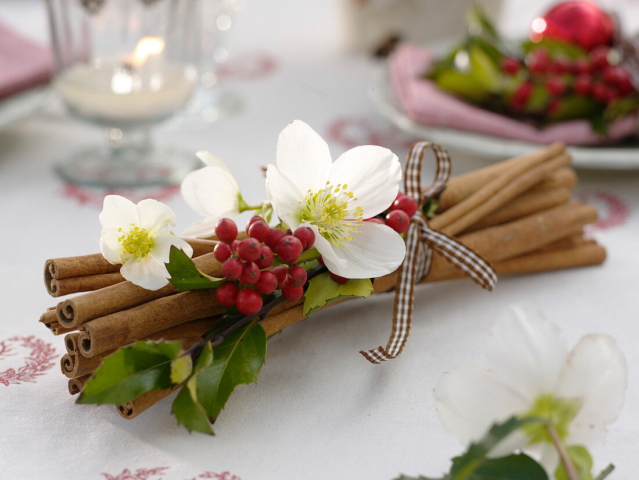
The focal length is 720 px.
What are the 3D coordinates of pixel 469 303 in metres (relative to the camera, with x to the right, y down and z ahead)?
(0.11, 0.05, 0.54)

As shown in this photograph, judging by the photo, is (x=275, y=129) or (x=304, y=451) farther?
(x=275, y=129)

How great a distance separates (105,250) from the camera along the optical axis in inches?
16.3

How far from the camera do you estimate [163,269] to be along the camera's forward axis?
0.41 metres

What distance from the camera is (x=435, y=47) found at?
1.01 meters

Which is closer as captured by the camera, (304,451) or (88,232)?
(304,451)

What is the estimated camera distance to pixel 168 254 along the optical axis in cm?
41

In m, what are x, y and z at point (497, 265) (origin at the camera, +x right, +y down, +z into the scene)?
(0.14, 0.02, 0.56)

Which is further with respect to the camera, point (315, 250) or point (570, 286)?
point (570, 286)

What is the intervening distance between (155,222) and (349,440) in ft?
0.54

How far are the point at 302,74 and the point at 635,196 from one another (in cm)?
50

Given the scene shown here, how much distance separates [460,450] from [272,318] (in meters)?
0.13

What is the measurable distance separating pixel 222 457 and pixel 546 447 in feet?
0.54

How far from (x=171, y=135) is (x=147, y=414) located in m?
0.51

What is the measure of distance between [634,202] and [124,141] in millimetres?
539

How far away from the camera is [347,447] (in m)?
0.39

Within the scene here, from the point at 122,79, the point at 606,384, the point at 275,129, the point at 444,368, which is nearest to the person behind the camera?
the point at 606,384

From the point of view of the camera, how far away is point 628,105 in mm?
740

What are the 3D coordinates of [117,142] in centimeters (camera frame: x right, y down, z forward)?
(-22, -11, 79)

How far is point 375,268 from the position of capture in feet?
1.38

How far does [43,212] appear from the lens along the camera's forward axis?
66 cm

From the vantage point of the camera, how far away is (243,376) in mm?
386

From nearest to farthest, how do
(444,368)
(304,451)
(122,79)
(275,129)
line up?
(304,451) → (444,368) → (122,79) → (275,129)
